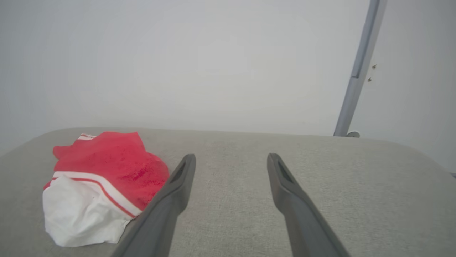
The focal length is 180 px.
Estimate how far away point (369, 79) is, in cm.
54.1
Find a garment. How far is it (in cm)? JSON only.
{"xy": [109, 177], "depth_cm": 23.7}
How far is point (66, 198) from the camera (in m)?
0.214
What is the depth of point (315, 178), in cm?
29.4
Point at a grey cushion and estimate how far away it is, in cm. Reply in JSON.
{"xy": [380, 190], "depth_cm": 26.8}
